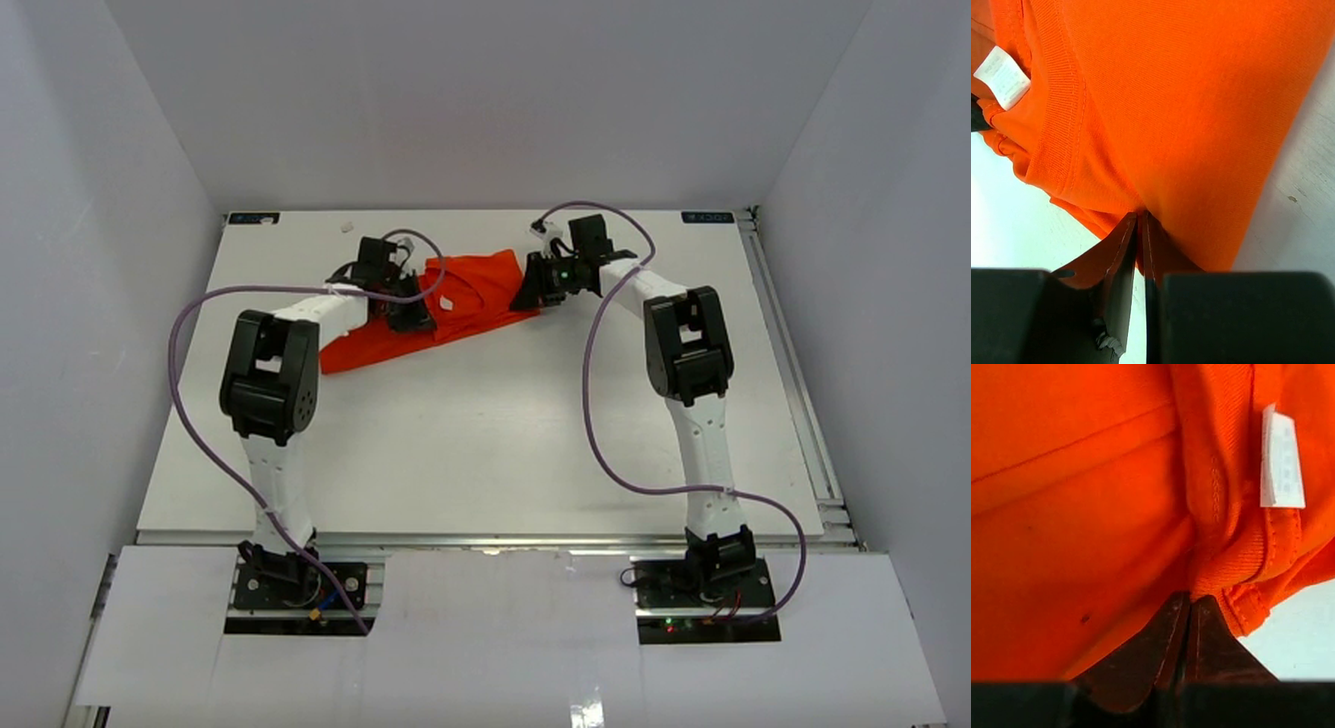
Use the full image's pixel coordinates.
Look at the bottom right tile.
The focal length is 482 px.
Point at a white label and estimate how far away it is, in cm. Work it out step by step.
Pixel: (1281, 458)
Endpoints: (1282, 507), (1284, 416)
Apparent span = √((1284 − 1282)² + (507 − 416)²) = 91 px
Actual span ≈ 2.5 cm
Depth = focal length × actual span / apparent span = 482 × 2.5 / 91 = 13.2 cm
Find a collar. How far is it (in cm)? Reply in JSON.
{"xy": [1217, 399], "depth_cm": 12.1}
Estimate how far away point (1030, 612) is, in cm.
13.8
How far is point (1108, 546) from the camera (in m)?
0.141
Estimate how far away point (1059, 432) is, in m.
0.121
